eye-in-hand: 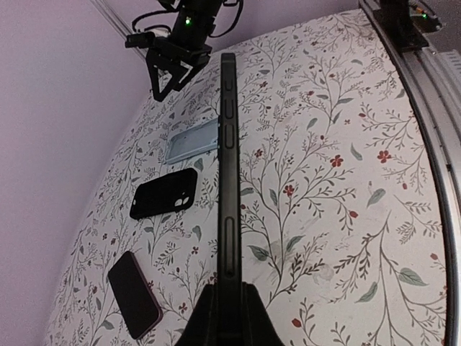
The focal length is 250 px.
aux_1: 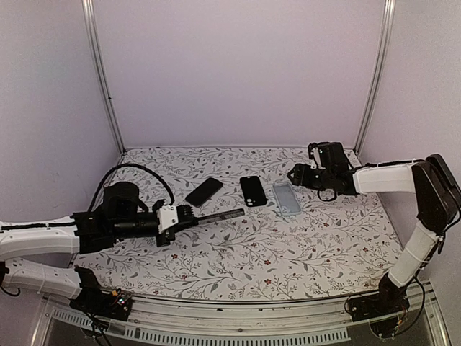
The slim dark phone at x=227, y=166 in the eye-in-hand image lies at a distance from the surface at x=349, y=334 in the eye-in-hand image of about 0.216 m.
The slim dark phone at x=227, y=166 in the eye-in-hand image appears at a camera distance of 0.088 m.
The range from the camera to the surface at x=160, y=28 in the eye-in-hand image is 0.371 m.
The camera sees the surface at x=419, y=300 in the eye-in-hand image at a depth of 0.159 m.
